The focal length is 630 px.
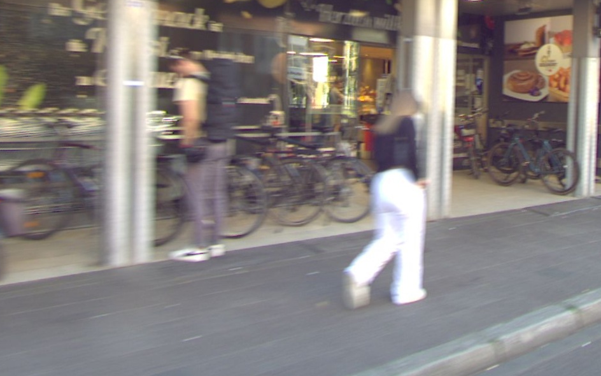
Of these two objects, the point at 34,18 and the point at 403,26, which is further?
the point at 34,18

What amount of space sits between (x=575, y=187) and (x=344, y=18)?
14.2 ft

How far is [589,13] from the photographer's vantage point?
345 inches

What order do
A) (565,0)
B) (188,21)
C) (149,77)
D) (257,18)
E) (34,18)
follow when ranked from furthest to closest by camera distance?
(565,0) > (257,18) > (188,21) > (34,18) > (149,77)

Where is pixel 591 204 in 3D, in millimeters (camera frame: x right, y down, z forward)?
(3982, 223, 8443)

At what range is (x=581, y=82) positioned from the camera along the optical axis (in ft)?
29.3

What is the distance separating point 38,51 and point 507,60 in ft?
27.4

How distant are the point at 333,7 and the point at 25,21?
4431 mm

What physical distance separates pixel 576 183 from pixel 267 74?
4794 millimetres

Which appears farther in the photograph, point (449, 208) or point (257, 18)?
point (257, 18)

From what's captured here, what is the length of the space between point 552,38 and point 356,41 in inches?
149

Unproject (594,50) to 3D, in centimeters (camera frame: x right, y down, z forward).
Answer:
(430, -191, 880)

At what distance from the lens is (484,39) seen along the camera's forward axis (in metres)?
11.9

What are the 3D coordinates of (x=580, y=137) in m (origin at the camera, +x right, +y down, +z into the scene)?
(4.13, -0.69, 9.00)

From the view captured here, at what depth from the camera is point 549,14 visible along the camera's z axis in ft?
36.2

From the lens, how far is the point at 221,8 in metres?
8.60

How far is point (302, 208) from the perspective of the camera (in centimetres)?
744

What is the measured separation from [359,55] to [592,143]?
3.85 m

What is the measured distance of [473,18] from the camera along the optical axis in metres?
11.7

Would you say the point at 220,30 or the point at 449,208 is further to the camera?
the point at 220,30

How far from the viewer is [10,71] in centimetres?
725

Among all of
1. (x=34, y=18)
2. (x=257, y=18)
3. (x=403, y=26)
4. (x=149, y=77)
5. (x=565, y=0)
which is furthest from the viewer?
(x=565, y=0)

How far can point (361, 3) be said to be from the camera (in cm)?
999
